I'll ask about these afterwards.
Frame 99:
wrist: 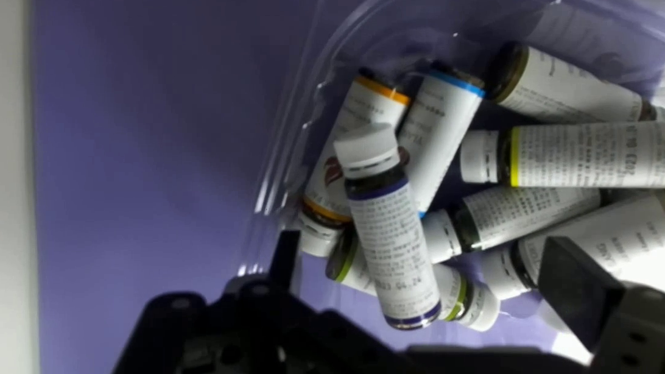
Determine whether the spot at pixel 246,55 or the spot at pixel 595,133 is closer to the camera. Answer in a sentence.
From the camera's viewpoint, the closer of the spot at pixel 246,55 and the spot at pixel 595,133 is the spot at pixel 595,133.
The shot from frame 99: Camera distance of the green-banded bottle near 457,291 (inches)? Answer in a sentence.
The camera is separated from the green-banded bottle near 457,291 by 7.6 inches.
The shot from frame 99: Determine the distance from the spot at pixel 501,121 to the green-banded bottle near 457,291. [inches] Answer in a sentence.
distance from the spot at pixel 501,121 to the green-banded bottle near 457,291 is roughly 2.9 inches
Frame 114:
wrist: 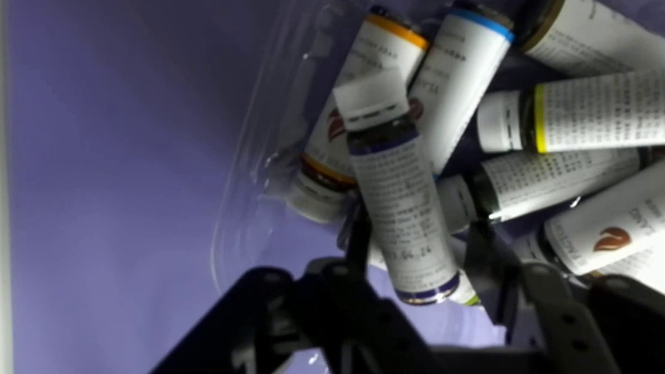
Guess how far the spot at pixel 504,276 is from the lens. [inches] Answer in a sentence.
Along the camera's viewing axis, the spot at pixel 504,276 is 5.6 inches out.
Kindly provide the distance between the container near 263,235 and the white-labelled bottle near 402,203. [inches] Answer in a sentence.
The distance of the container near 263,235 from the white-labelled bottle near 402,203 is about 3.0 inches.
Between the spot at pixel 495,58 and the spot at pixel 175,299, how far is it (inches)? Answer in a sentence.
Taking depth into account, the spot at pixel 175,299 and the spot at pixel 495,58 are 6.6 inches apart.
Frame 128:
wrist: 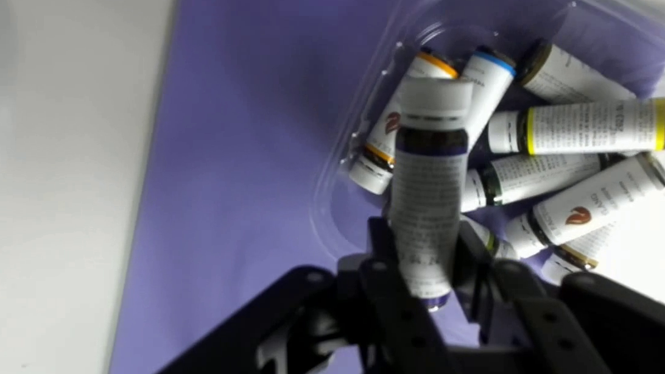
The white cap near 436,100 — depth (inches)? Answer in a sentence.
Along the camera's viewing axis, the white cap near 436,100 is 5.4 inches out.
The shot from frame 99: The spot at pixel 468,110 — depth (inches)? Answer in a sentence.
The range from the camera to the spot at pixel 468,110 is 6.5 inches.
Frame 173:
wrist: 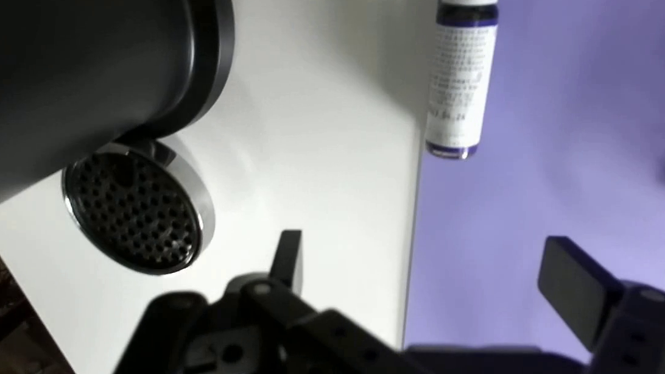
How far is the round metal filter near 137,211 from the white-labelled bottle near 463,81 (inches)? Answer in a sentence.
The real-world distance between the round metal filter near 137,211 and the white-labelled bottle near 463,81 is approximately 7.6 inches.
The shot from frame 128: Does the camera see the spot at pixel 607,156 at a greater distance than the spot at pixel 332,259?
no
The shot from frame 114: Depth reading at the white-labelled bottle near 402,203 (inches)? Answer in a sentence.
Measured from the camera, the white-labelled bottle near 402,203 is 5.5 inches away.
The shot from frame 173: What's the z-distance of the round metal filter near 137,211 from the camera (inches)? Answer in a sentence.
In camera coordinates, the round metal filter near 137,211 has a depth of 10.2 inches.
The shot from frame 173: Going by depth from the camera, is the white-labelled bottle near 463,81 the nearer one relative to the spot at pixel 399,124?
yes
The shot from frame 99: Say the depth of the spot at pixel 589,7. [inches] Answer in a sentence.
The spot at pixel 589,7 has a depth from the camera of 7.0 inches.
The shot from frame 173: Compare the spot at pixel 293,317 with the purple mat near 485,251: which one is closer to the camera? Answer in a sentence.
From the camera's viewpoint, the closer of the spot at pixel 293,317 and the purple mat near 485,251 is the spot at pixel 293,317.
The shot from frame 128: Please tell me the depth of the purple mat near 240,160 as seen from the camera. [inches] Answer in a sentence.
In camera coordinates, the purple mat near 240,160 has a depth of 10.4 inches.
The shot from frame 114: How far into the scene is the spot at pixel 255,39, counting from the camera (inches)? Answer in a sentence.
The spot at pixel 255,39 lies at roughly 6.7 inches from the camera.
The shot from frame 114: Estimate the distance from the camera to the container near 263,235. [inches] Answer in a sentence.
The camera depth at the container near 263,235 is 7.6 inches.
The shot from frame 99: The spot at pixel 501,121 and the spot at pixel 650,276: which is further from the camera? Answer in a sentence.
Between the spot at pixel 650,276 and the spot at pixel 501,121, the one that lies farther from the camera is the spot at pixel 650,276.
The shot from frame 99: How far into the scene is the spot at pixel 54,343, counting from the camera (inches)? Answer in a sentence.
Looking through the camera, the spot at pixel 54,343 is about 8.9 inches away.
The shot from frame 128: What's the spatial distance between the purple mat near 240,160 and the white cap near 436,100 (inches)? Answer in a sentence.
A string stretched from the purple mat near 240,160 to the white cap near 436,100 would measure 6.1 inches.
